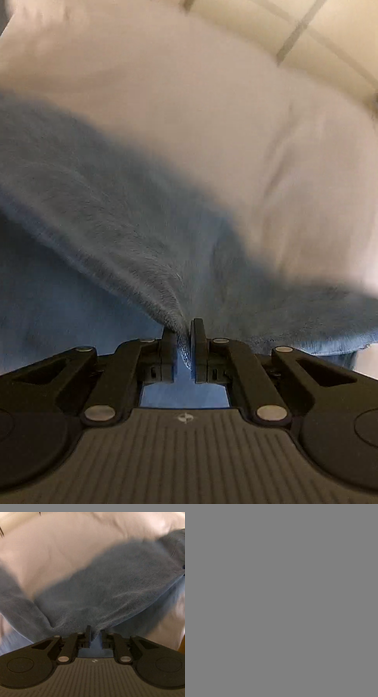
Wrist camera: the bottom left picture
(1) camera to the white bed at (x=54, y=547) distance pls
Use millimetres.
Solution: Around 335 mm.
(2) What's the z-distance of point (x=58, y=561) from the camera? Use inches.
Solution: Roughly 11.7 in from the viewpoint.
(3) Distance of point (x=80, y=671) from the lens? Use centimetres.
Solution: About 4.9 cm from the camera.
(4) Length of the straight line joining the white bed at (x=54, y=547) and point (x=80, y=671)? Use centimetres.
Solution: approx 40.1 cm
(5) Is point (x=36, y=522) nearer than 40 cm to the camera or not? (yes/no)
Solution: No
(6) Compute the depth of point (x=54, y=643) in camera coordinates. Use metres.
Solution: About 0.077 m.
